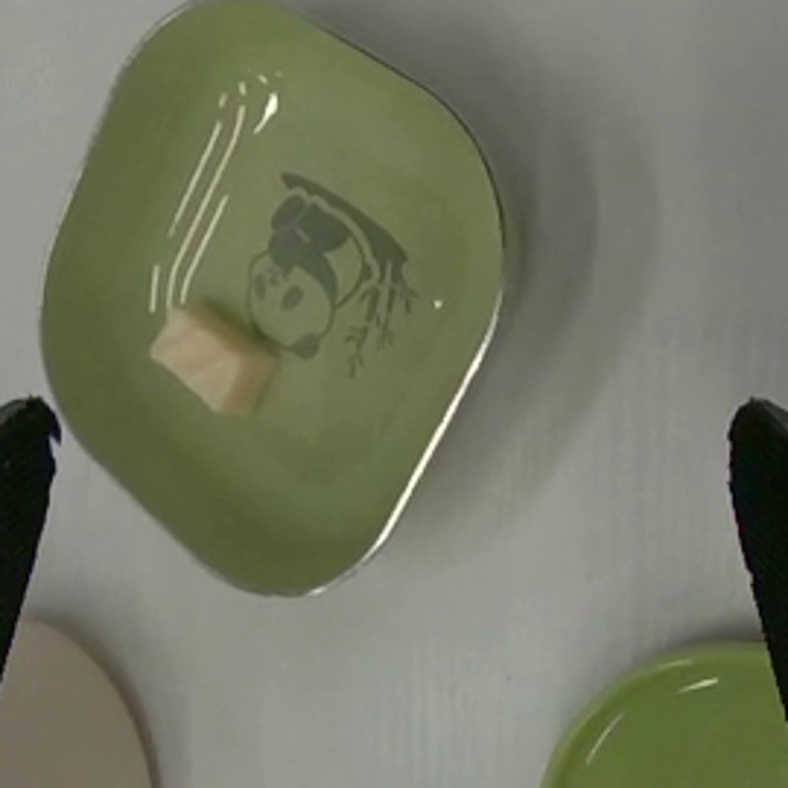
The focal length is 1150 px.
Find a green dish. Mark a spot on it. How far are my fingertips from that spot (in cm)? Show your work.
Where the fingertips would meet: at (382, 419), depth: about 14.9 cm
Green dish: at (106, 226), depth: about 34.3 cm
Forward = object depth - fingertip depth = 34.3 - 14.9 = 19.4 cm
Right of the fingertips: about -8.8 cm
Down from the fingertips: about -3.2 cm
Total distance = sqrt(forward^2 + right^2 + down^2) = sqrt(19.4^2 + (-8.8)^2 + (-3.2)^2) = 21.5 cm
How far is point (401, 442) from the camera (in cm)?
30.5
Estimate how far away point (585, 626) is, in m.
0.28
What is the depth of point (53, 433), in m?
0.15
